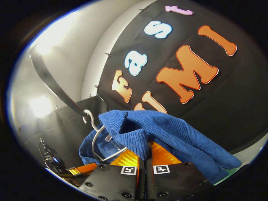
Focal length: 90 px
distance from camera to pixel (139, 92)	30.2 inches.
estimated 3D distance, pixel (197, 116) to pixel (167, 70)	17.3 inches.
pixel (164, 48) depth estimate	20.8 inches.
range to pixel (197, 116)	20.8 inches.
